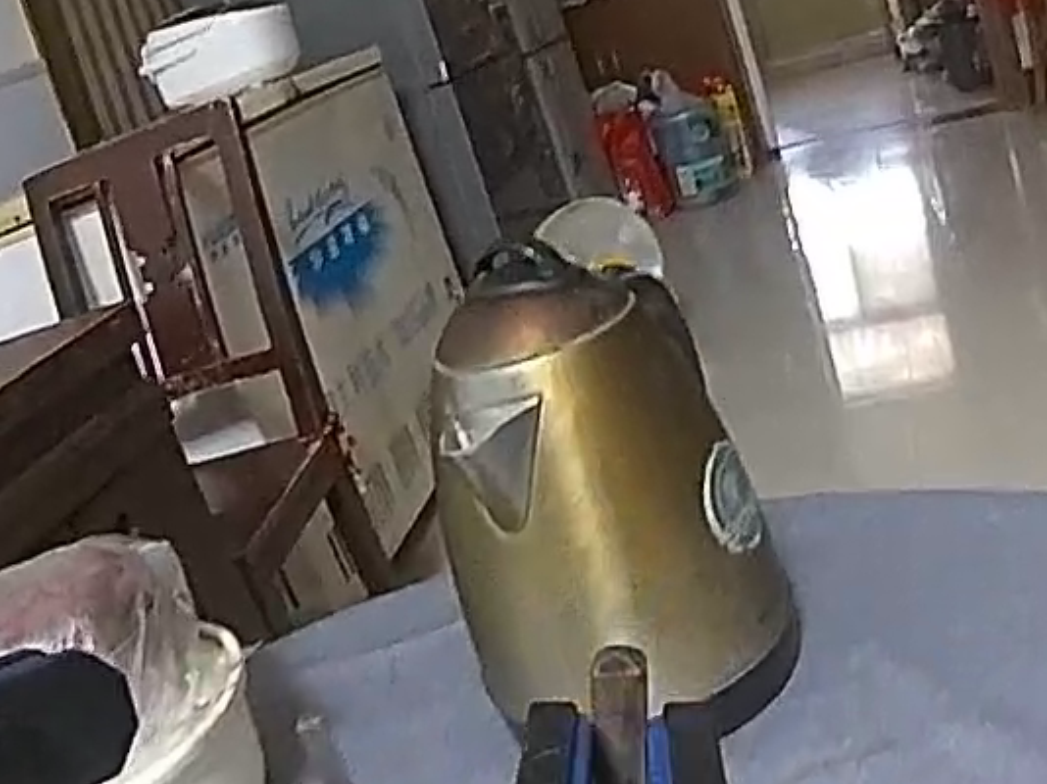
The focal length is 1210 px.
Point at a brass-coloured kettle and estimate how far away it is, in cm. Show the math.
Pixel: (600, 506)
Endpoints: (446, 545), (736, 449)
Apparent size = √((736 − 446)² + (545 − 449)²) = 305 px
True size ≈ 13.5 cm
Distance from the camera = focal length × true size ÷ apparent size = 1210 × 13.5 ÷ 305 = 53.6 cm
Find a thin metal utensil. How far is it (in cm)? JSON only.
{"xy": [316, 735], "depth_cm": 61.4}
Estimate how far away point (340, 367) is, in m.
2.107
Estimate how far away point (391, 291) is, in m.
2.403
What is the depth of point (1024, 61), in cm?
411.0
